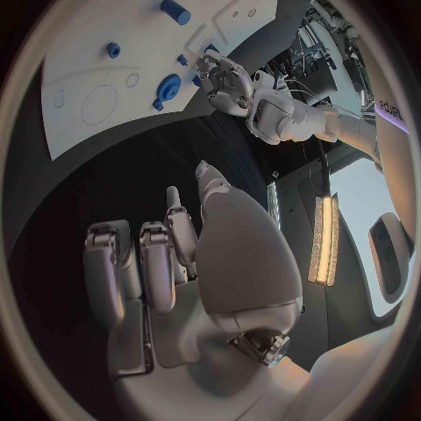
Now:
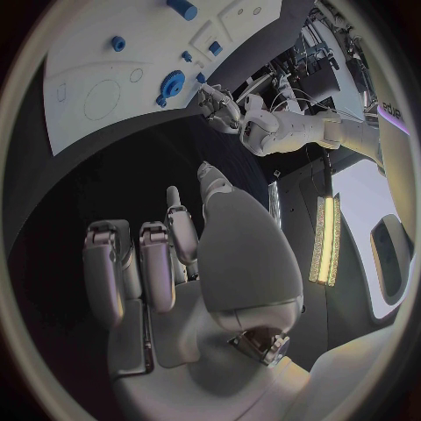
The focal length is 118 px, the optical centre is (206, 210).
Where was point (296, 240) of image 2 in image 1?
[294, 241]
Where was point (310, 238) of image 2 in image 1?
[309, 238]
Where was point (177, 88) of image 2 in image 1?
[174, 91]
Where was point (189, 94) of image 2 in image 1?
[185, 97]
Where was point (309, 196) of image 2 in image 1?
[307, 196]
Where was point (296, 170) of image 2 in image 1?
[294, 171]
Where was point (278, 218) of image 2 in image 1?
[277, 220]
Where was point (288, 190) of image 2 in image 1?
[286, 191]
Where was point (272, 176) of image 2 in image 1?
[270, 177]
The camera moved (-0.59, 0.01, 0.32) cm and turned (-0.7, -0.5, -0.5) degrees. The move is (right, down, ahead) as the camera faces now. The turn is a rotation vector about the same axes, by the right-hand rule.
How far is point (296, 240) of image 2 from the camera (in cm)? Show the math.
In image 1: (294, 241)
Lens distortion: too large to triangulate
Depth by eye ≈ 148.0 cm
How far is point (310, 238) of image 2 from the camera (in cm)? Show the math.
In image 1: (309, 238)
Lens distortion: too large to triangulate
Depth by eye ≈ 131.2 cm
